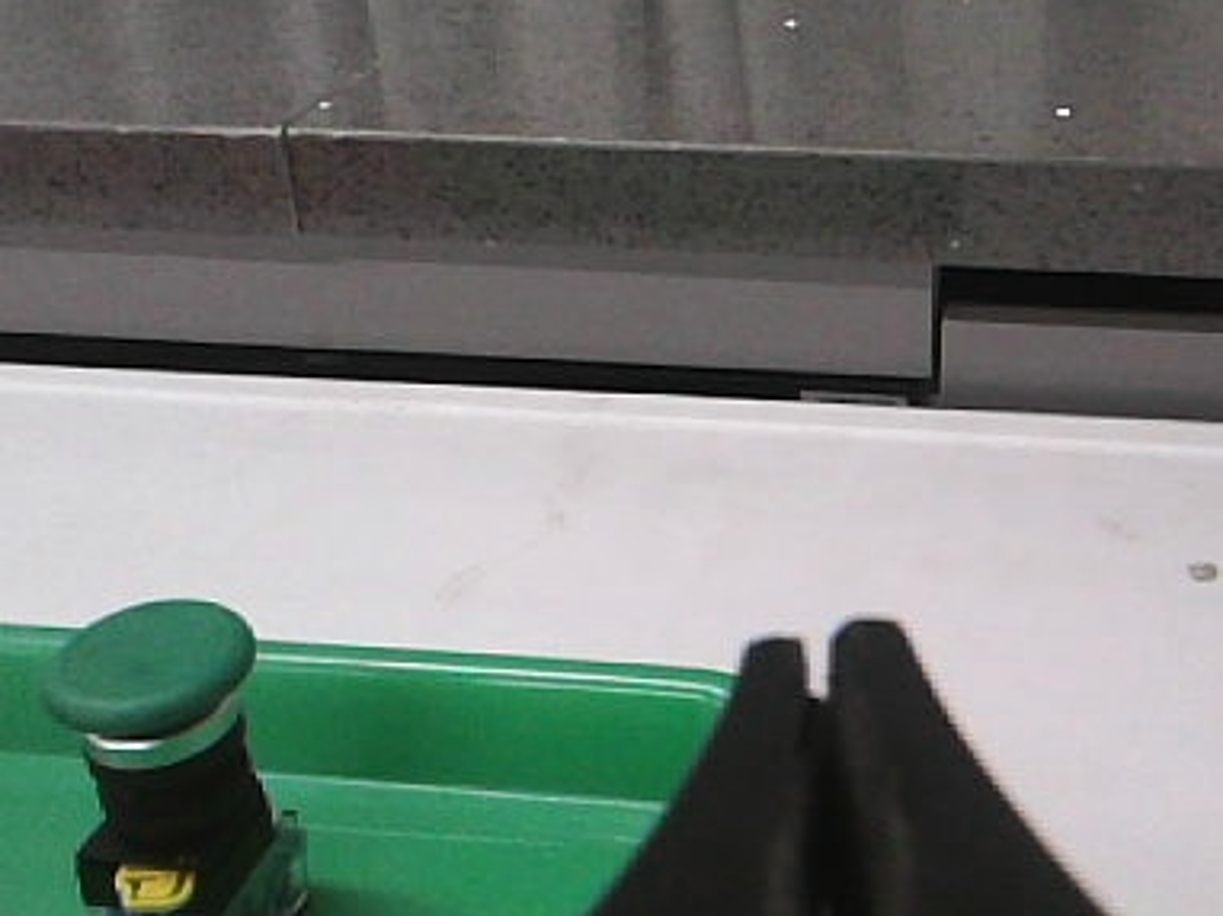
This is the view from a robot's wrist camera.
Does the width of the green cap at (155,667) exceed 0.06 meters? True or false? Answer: false
